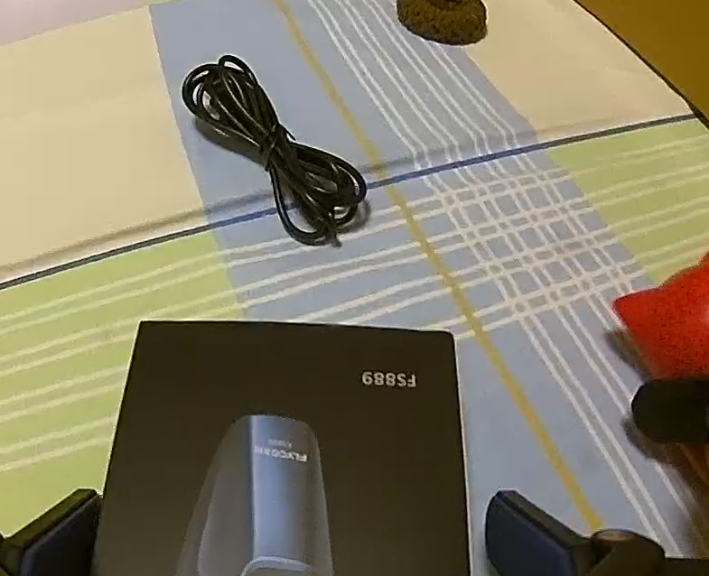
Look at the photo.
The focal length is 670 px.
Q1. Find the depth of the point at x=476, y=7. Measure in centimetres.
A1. roughly 32.1 cm

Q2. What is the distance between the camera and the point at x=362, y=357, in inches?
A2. roughly 5.9 in

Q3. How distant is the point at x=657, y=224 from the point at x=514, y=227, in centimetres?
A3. roughly 6.4 cm

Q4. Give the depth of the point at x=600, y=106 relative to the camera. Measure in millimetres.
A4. roughly 301 mm

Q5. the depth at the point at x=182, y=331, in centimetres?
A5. roughly 15.1 cm

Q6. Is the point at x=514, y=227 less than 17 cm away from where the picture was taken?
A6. no

